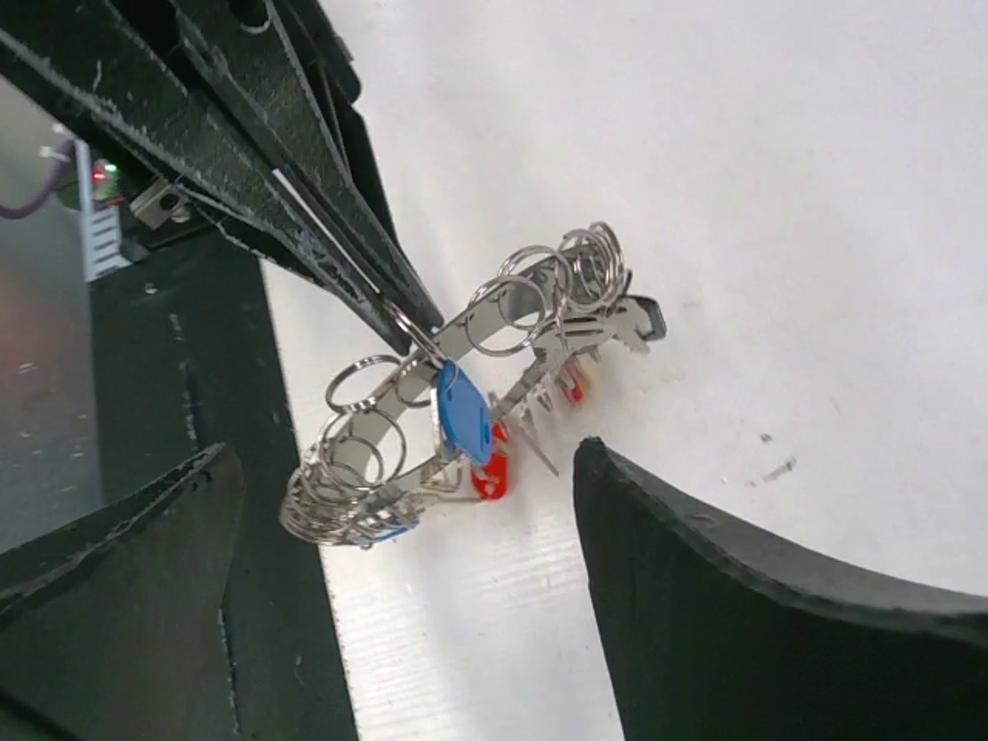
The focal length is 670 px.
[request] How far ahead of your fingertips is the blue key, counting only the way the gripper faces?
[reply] Around 1 inch
